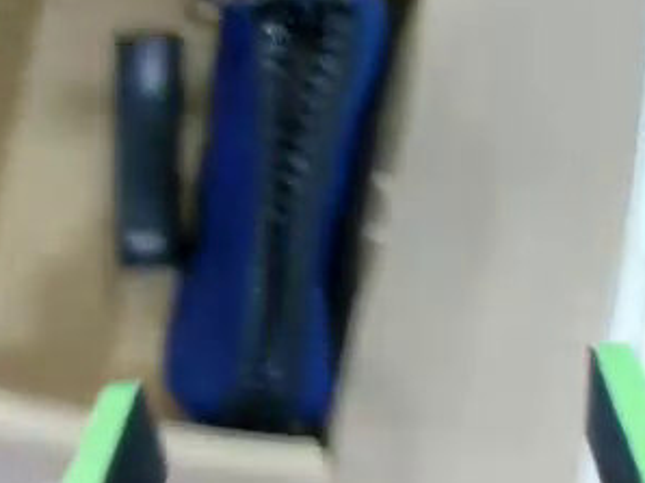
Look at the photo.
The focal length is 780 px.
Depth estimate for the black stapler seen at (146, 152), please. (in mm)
Roughly 346 mm from the viewpoint.
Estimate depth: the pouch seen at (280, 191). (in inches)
Estimated at 11.6 in.
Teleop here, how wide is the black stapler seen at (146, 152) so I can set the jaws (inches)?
Around 1.2 in across.
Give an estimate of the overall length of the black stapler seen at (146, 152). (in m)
I'd say 0.108 m.
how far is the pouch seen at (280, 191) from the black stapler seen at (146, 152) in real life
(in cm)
approx 8.5 cm
